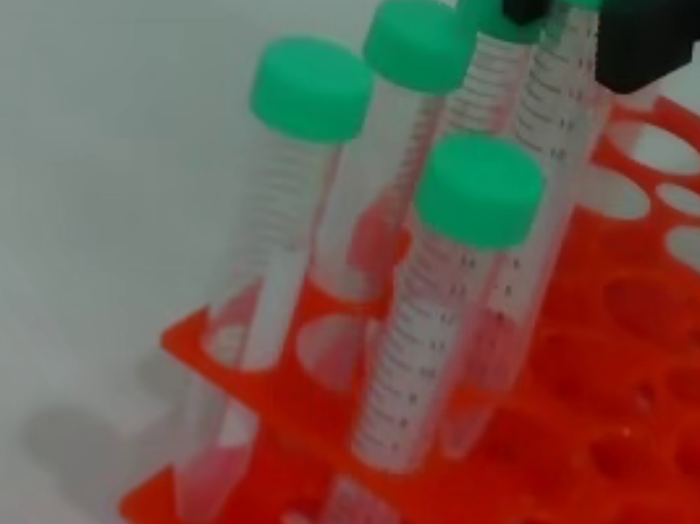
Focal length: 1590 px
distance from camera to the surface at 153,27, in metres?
0.525
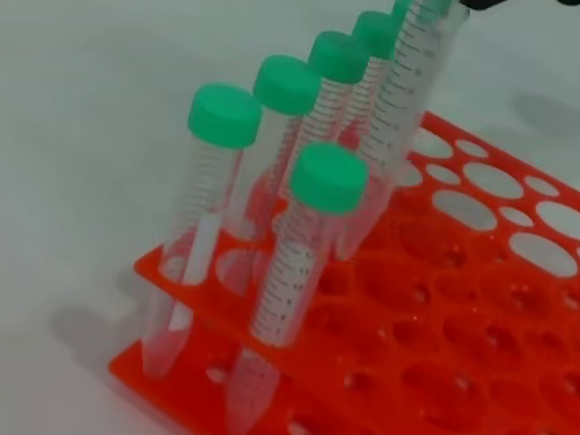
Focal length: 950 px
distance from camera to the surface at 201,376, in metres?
0.340
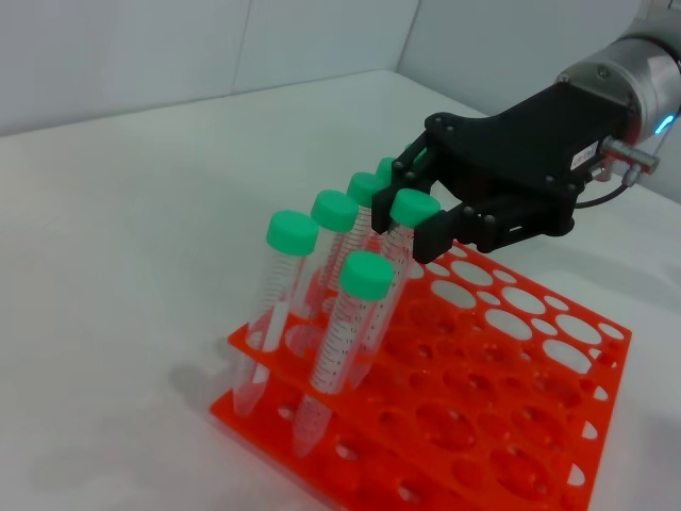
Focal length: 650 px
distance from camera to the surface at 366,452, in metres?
0.322
